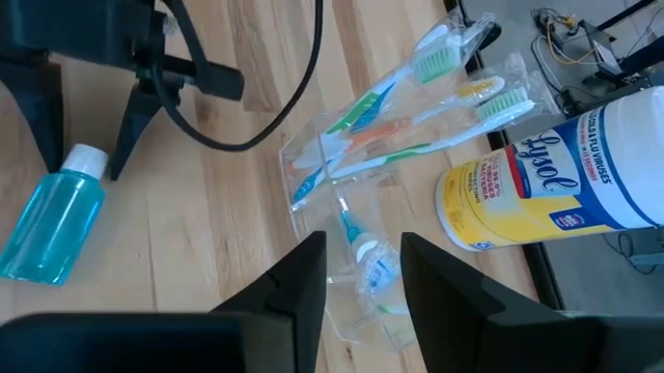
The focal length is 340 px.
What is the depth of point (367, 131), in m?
0.266
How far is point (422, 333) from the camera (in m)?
0.086
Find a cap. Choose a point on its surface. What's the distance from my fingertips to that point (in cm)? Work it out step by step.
Where the fingertips would meet: pixel (364, 244), depth ≈ 10.9 cm
Cap: pixel (86, 160), depth ≈ 22.4 cm
Ahead = object depth - fingertip depth = 22.4 - 10.9 = 11.5 cm
Right of the fingertips ≈ -17.5 cm
Down from the fingertips ≈ -3.7 cm
Straight-line distance = √(ahead² + right² + down²) = √(11.5² + (-17.5)² + (-3.7)²) = 21.3 cm
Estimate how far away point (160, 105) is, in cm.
22.2
